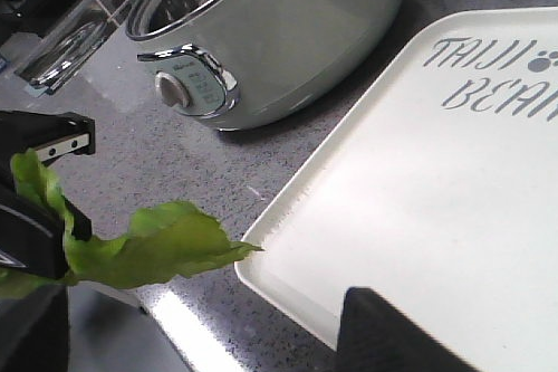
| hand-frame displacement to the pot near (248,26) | 3cm right, 4cm up and 34cm forward |
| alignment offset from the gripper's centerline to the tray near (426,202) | 14cm right and 6cm down |
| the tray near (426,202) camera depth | 34cm |
